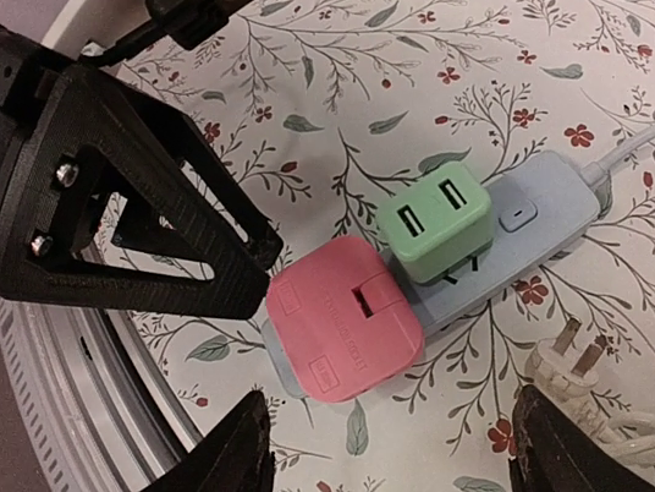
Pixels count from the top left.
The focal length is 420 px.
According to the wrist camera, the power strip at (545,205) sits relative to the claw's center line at 0.006 metres up.
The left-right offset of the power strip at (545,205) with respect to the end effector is 0.074 metres to the right.
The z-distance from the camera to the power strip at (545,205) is 0.185 metres.
